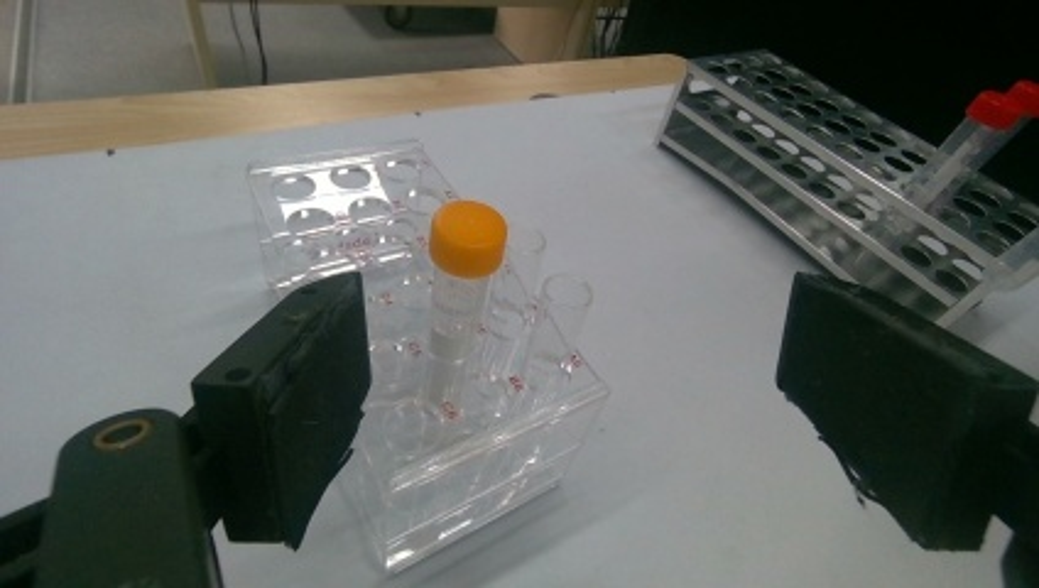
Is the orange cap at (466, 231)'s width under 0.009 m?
no
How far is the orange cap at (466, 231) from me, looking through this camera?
0.141 m
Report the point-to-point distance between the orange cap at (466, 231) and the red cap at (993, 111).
0.295 m
